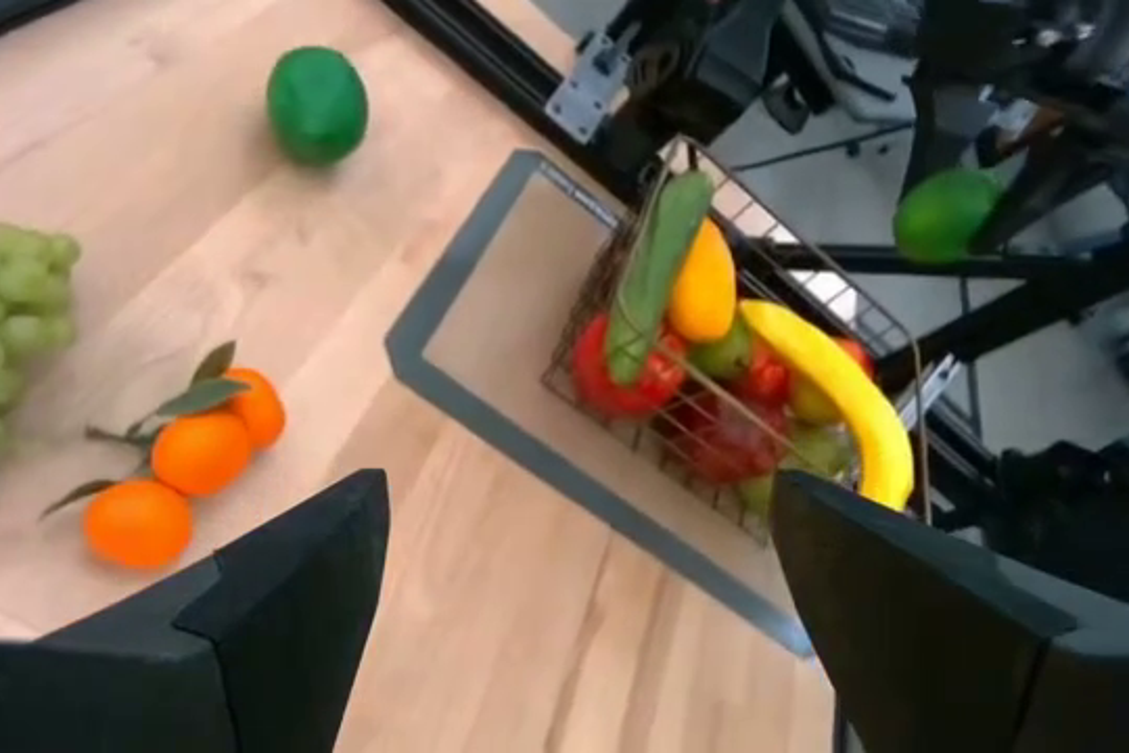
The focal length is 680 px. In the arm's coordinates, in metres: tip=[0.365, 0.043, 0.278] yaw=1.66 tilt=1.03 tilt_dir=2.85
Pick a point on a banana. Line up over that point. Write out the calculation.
Banana: pixel (810, 352)
Spot straight below the gripper: (217, 704)
Gap right in the picture ≈ 0.318 m
Gap up in the picture ≈ 0.232 m
Picture right, in the arm's axes = (cos(yaw), sin(yaw)) = (cos(1.66), sin(1.66)) = (-0.089, 0.996)
Picture up, in the arm's axes = (-sin(yaw), cos(yaw)) = (-0.996, -0.089)
Move = gap right × picture right + gap up × picture up = 0.318 × (-0.089, 0.996) + 0.232 × (-0.996, -0.089) = (-0.259, 0.296) m
New position = tip + move = (0.365, 0.043) + (-0.259, 0.296) = (0.106, 0.339) m
Length of the move = √((-0.259)² + 0.296²) = 0.393 m
Lined up before the move (within 0.02 m)? 0.393 ≥ 0.02, so no
